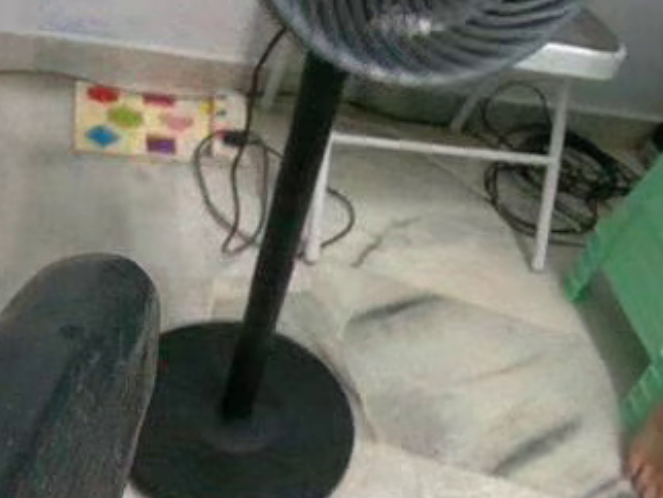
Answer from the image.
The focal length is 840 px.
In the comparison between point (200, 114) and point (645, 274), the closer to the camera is point (645, 274).
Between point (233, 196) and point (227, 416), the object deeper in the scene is point (233, 196).
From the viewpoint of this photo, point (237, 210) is 127 centimetres away.
